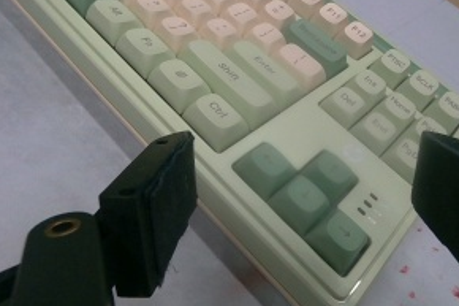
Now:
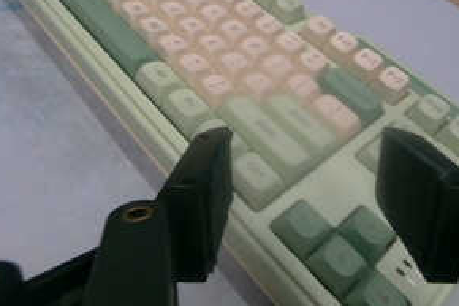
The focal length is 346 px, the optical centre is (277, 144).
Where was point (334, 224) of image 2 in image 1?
[298, 166]
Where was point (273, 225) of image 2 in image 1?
[235, 165]
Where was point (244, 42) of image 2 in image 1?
out of view
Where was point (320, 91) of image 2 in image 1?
[285, 40]
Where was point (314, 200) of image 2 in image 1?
[278, 143]
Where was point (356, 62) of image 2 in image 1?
[322, 16]
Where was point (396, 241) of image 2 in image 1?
[358, 184]
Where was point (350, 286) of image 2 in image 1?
[313, 223]
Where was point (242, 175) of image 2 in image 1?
[204, 114]
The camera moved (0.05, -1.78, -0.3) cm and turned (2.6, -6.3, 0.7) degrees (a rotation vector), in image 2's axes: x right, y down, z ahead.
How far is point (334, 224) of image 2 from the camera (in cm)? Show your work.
Same point in image 1: (298, 166)
Lens distortion: small
With the camera's turn undone = (298, 166) rotated by (-2.6, 6.3, -0.7) degrees = (337, 182)
Shift in y = 182 - 224 = -42 px
Pixels from centre = 182 - 144 = 38 px
Depth = (focal length * move down - pixels from centre * move ahead) / shift = (346 * (-1.78) - 38 * (-0.3)) / (-42) = (-615.88 - (-11.4)) / (-42) = -604.48 / (-42) = 14.4 cm
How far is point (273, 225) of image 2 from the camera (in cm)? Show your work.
Same point in image 1: (235, 165)
Lens distortion: small
With the camera's turn undone = (235, 165) rotated by (-2.6, 6.3, -0.7) degrees = (274, 181)
Shift in y = 181 - 225 = -44 px
Pixels from centre = 181 - 144 = 37 px
Depth = (focal length * move down - pixels from centre * move ahead) / shift = (346 * (-1.78) - 37 * (-0.3)) / (-44) = (-615.88 - (-11.1)) / (-44) = -604.78 / (-44) = 13.7 cm
